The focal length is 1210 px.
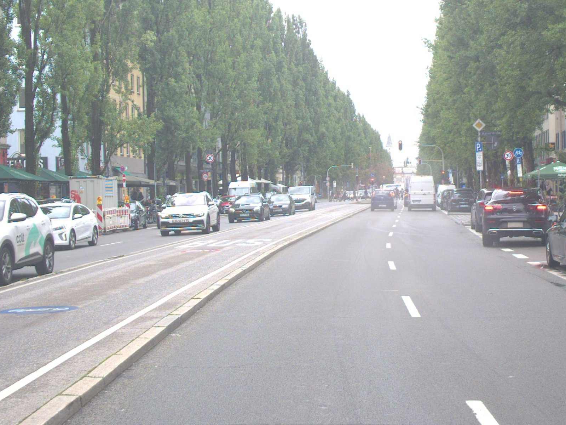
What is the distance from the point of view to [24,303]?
639 inches

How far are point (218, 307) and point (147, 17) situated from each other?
60.0 meters

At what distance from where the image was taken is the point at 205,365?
1055cm

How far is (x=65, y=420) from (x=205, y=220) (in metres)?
38.7

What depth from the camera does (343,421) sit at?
8.09 meters

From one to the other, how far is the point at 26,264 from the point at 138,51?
53.2 metres

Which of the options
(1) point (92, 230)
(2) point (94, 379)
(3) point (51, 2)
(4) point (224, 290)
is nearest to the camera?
(2) point (94, 379)

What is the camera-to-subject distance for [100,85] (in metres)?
66.8

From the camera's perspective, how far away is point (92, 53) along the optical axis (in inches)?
2424

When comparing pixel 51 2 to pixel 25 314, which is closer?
pixel 25 314

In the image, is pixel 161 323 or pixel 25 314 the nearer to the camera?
pixel 161 323

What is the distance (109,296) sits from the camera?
16896 mm

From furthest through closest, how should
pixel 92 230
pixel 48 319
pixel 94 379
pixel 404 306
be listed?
pixel 92 230 → pixel 404 306 → pixel 48 319 → pixel 94 379

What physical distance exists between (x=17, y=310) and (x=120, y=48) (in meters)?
59.0

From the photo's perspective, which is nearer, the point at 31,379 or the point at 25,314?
the point at 31,379

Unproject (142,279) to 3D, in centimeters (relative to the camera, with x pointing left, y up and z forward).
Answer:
(229, -108, 1974)

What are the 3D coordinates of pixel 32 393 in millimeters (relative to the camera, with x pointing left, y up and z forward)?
(1755, -1259, 8513)

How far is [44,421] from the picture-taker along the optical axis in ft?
24.8

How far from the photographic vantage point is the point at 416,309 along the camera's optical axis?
1543 centimetres

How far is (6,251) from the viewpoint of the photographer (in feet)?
70.5

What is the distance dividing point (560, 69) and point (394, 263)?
19063mm

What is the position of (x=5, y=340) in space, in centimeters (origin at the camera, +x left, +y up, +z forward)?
(279, -128, 1222)

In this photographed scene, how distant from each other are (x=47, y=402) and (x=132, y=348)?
8.98 feet
